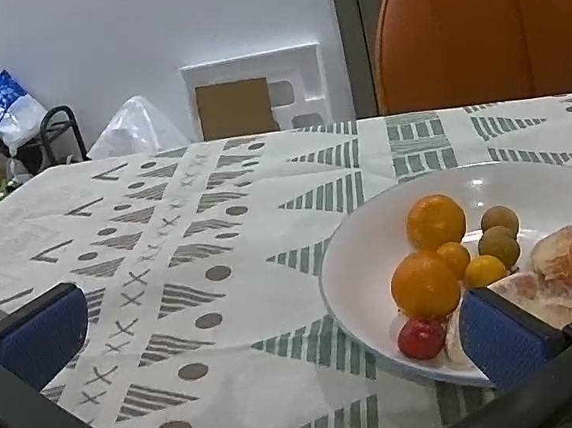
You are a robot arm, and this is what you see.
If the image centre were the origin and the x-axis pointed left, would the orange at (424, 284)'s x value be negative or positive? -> negative
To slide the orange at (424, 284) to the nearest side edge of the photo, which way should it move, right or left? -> right
